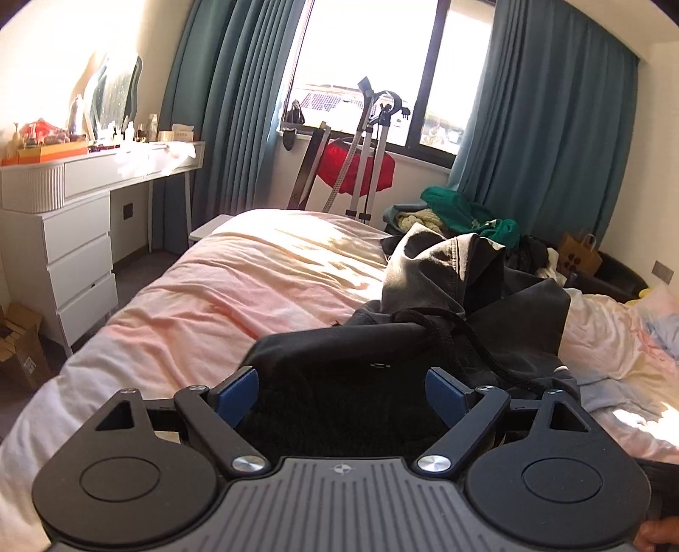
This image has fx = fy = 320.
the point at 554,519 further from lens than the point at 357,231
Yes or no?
No.
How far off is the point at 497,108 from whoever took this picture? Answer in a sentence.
Looking through the camera, the point at 497,108 is about 148.1 cm away.
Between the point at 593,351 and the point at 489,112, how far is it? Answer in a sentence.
Measured point to point, the point at 489,112 and the point at 593,351 are 155.9 cm apart.
